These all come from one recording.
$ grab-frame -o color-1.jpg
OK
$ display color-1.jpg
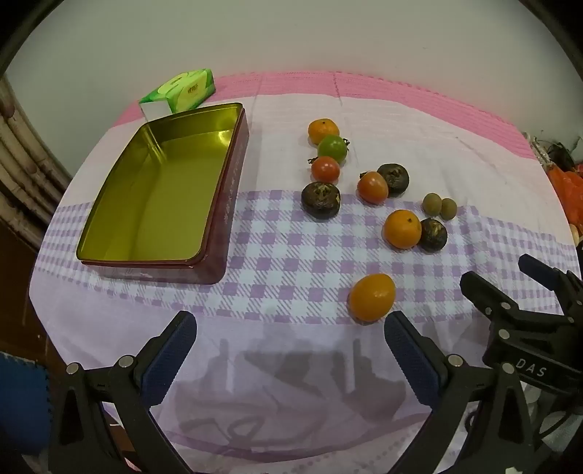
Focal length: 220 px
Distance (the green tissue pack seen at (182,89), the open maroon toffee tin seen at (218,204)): 31 cm
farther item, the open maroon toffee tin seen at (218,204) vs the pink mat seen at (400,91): the pink mat
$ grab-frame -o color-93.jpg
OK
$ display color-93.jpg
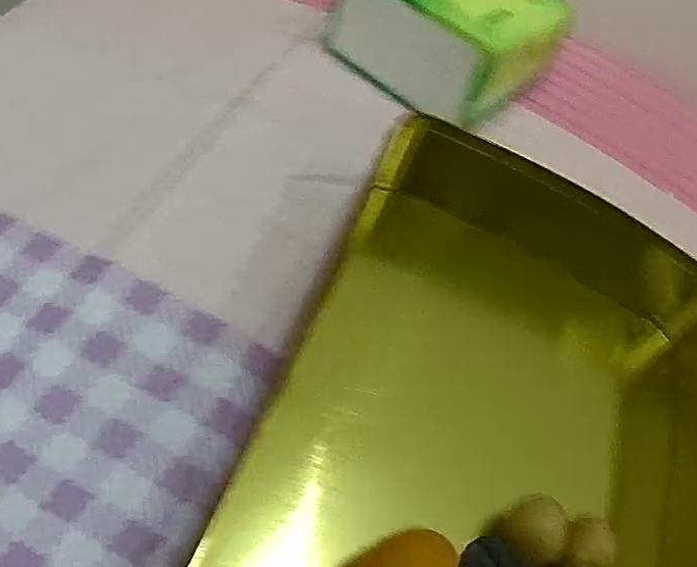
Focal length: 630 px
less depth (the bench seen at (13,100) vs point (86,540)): point (86,540)
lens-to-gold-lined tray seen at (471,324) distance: 26 cm
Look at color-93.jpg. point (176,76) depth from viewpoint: 32 cm
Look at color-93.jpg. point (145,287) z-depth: 23 cm
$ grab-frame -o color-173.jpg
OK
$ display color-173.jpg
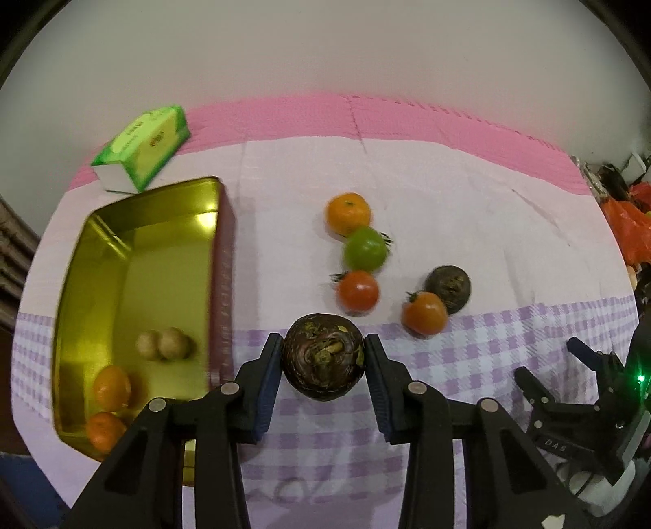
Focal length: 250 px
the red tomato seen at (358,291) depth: 18 cm
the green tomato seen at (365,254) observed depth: 19 cm
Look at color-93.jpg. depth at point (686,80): 46 cm
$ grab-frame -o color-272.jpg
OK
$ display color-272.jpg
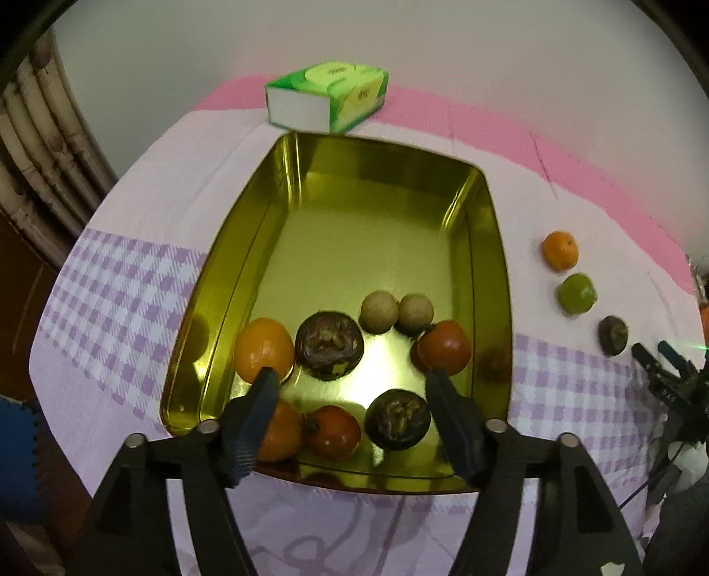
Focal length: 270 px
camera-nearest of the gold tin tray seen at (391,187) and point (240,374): point (240,374)
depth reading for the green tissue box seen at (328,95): 22 cm
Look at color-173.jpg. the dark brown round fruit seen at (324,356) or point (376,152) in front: the dark brown round fruit seen at (324,356)
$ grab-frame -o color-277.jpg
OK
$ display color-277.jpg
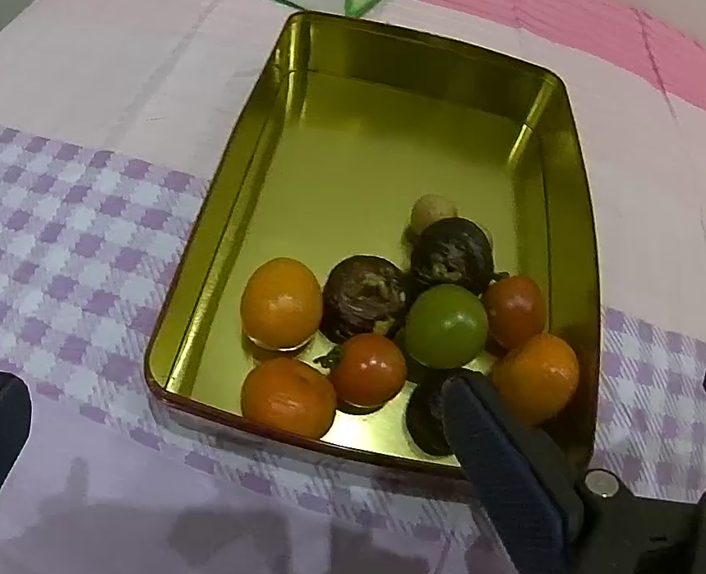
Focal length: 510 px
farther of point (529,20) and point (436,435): point (529,20)
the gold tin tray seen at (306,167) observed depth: 28 cm
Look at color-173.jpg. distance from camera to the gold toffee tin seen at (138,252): 21 cm
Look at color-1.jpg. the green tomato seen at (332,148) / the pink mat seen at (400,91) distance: 34 cm
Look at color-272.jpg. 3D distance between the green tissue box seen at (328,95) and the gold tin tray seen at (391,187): 12 cm
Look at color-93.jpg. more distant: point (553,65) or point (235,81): point (553,65)
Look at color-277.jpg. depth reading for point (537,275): 27 cm
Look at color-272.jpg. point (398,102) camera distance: 33 cm
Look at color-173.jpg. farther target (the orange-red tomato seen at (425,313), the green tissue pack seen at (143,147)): the green tissue pack
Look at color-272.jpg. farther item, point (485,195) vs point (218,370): point (485,195)
